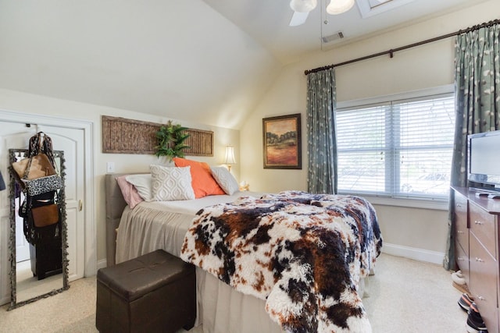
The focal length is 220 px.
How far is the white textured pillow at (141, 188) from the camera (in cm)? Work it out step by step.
Endpoints: (144, 173), (144, 200)
Actual size ~ 29.5 cm
Apparent size = 200 - 173 = 27 px
Distance from the camera = focal length * actual size / apparent size = 220 * 29.5 / 27 = 240.4 cm
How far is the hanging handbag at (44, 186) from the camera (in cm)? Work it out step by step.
Endpoints: (25, 188), (62, 183)
Actual size ~ 33.6 cm
Apparent size = sqrt((62 - 25)**2 + (188 - 183)**2) = 37 px
Distance from the camera = focal length * actual size / apparent size = 220 * 33.6 / 37 = 199.8 cm
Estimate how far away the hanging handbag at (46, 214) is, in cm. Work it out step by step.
Endpoints: (32, 218), (58, 213)
Actual size ~ 24.7 cm
Apparent size = sqrt((58 - 32)**2 + (218 - 213)**2) = 26 px
Distance from the camera = focal length * actual size / apparent size = 220 * 24.7 / 26 = 209.0 cm
